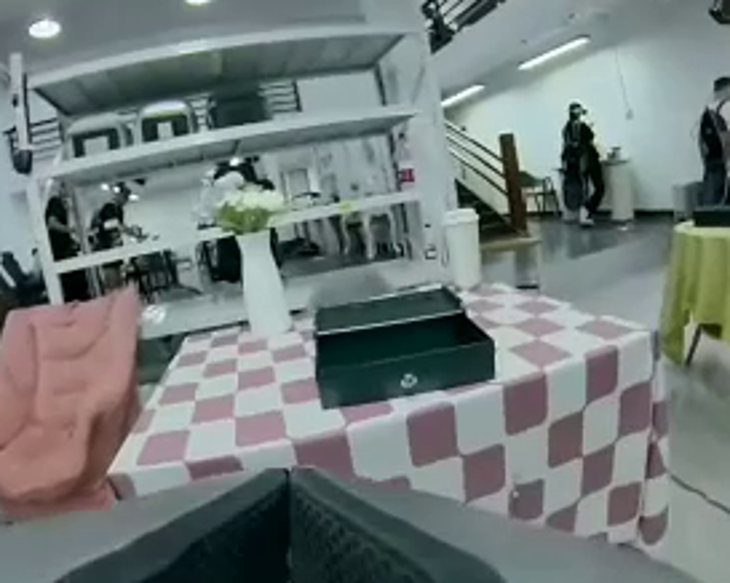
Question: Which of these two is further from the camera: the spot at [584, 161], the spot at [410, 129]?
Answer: the spot at [584, 161]

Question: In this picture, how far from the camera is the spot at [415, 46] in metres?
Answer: approx. 2.15 metres

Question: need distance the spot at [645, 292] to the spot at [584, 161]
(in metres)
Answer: approx. 2.35 metres

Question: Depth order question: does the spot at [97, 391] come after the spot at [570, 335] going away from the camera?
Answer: yep

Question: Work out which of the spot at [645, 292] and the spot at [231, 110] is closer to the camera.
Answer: the spot at [231, 110]

